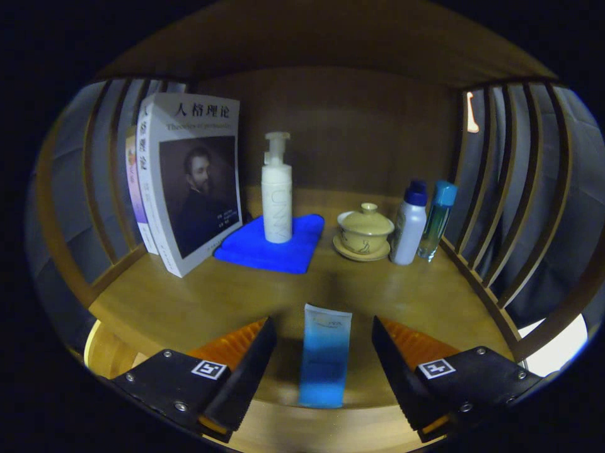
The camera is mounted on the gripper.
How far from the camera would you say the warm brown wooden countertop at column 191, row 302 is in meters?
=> 0.201
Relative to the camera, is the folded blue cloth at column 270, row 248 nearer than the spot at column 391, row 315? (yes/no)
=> no
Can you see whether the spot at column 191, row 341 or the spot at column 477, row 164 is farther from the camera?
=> spot at column 477, row 164
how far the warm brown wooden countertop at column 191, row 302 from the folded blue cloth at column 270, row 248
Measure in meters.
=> 0.136
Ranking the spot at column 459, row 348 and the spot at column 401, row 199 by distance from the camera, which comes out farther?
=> spot at column 401, row 199
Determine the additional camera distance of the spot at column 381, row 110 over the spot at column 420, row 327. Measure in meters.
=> 0.124
